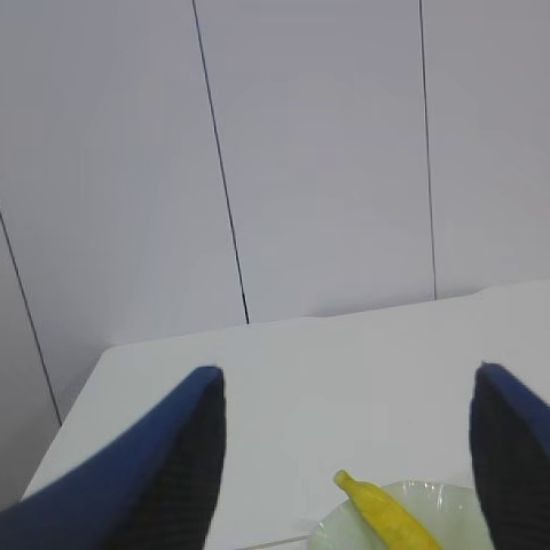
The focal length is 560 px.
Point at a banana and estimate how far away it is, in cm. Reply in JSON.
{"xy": [387, 513], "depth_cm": 53.6}
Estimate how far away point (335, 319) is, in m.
1.121
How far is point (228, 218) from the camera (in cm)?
106.9
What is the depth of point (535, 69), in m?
1.062
